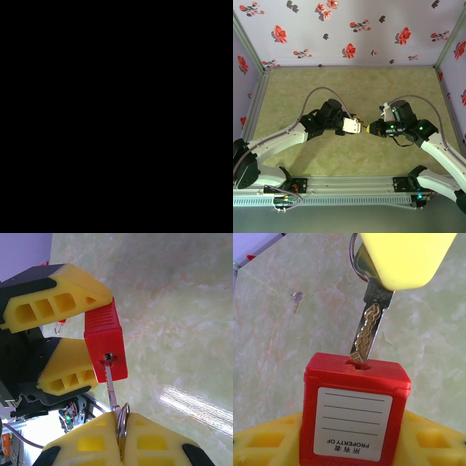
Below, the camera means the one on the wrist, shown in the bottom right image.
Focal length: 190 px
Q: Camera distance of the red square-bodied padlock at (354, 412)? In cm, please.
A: 7.0 centimeters.
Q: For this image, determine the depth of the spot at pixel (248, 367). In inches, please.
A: 18.0 inches.
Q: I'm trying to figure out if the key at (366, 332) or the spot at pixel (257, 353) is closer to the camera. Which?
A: The key at (366, 332).
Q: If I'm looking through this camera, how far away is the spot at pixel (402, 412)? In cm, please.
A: 7.0 centimeters.
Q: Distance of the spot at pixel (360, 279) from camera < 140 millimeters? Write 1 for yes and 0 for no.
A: 0
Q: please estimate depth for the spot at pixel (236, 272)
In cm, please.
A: 69.0 centimeters.
